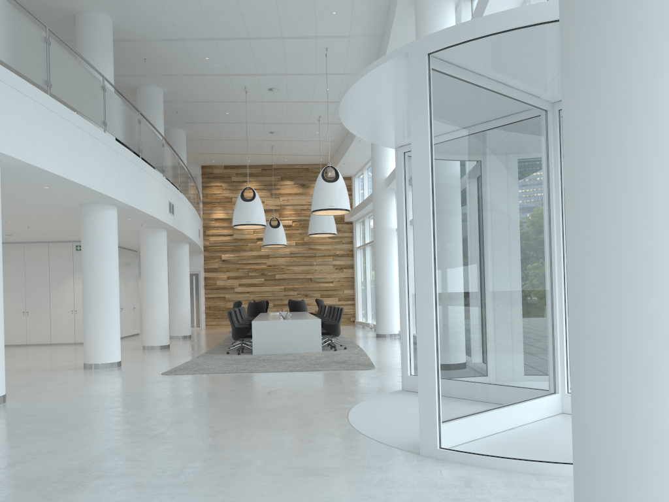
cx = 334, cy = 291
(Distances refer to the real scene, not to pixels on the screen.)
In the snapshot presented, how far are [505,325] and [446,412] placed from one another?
0.80 metres

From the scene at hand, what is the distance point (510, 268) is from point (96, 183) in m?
7.83

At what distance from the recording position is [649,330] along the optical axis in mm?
2053

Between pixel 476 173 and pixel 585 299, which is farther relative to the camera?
pixel 476 173

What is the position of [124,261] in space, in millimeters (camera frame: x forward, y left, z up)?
(19925, 7223, 1032)

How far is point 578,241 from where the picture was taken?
2.28m

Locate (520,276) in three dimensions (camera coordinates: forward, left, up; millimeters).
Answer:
(3993, -1281, 99)

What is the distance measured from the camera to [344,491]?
369cm

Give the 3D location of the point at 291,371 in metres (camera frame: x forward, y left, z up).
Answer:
(9.62, 0.72, -1.33)

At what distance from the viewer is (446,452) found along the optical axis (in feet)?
14.1

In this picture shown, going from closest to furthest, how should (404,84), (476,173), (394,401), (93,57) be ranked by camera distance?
(476,173) < (404,84) < (394,401) < (93,57)

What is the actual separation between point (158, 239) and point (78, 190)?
516 centimetres

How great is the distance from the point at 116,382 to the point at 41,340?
386 inches

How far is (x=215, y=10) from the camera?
10976 mm

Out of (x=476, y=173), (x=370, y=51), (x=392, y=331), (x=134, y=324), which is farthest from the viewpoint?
(x=134, y=324)

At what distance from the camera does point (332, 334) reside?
511 inches

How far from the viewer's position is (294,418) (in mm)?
5962

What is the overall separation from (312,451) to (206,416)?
1900mm

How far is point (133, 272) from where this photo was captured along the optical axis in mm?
20938

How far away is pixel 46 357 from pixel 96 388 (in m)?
6.05

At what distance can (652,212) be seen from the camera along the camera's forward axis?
2.04 metres

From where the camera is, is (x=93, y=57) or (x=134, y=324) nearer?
(x=93, y=57)

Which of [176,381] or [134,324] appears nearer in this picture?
[176,381]
